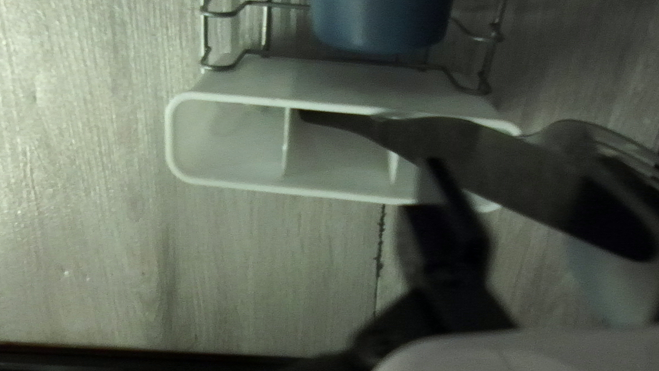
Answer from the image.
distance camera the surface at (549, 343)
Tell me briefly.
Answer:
About 84mm.
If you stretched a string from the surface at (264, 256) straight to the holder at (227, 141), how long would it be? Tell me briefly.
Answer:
Looks like 147mm.
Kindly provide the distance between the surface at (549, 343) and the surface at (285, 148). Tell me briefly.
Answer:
approx 200mm
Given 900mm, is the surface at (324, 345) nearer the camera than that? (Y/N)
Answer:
Y
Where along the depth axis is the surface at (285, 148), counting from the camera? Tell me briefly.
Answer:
273mm.
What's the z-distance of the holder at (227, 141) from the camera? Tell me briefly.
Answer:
280mm or so.
